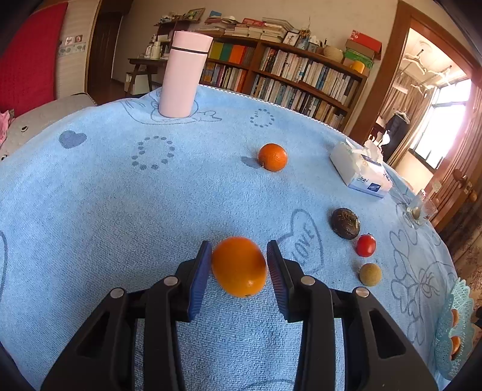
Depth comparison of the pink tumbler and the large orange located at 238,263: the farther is the pink tumbler.
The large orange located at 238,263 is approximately 33 mm in width.
